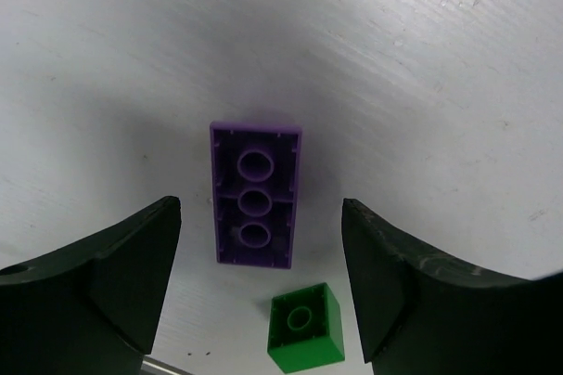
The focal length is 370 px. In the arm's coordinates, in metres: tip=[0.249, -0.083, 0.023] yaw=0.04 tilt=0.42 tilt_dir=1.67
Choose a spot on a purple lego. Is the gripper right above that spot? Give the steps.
Purple lego: pixel (255, 159)
Where the gripper would land: (259, 206)
Gap right in the picture ≈ -0.001 m
Gap up in the picture ≈ 0.025 m
Picture right, in the arm's axes = (cos(yaw), sin(yaw)) = (cos(0.04), sin(0.04)) = (0.999, 0.040)
Picture up, in the arm's axes = (-sin(yaw), cos(yaw)) = (-0.040, 0.999)
Move = gap right · picture right + gap up · picture up = -0.001 · (0.999, 0.040) + 0.025 · (-0.040, 0.999) = (-0.002, 0.025) m
Target = tip + move = (0.249, -0.083) + (-0.002, 0.025) = (0.247, -0.058) m
Length of the move = √((-0.002)² + 0.025²) = 0.025 m
Lined up (within 0.02 m)? 0.025 ≥ 0.02, so no
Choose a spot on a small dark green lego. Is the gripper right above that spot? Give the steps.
Small dark green lego: pixel (304, 328)
Where the gripper would land: (259, 206)
Gap right in the picture ≈ 0.021 m
Gap up in the picture ≈ -0.060 m
Picture right, in the arm's axes = (cos(yaw), sin(yaw)) = (cos(0.04), sin(0.04)) = (0.999, 0.040)
Picture up, in the arm's axes = (-sin(yaw), cos(yaw)) = (-0.040, 0.999)
Move = gap right · picture right + gap up · picture up = 0.021 · (0.999, 0.040) + (-0.060) · (-0.040, 0.999) = (0.023, -0.059) m
Target = tip + move = (0.249, -0.083) + (0.023, -0.059) = (0.272, -0.142) m
Length of the move = √(0.023² + (-0.059)²) = 0.063 m
Lined up (within 0.02 m)? 0.063 ≥ 0.02, so no
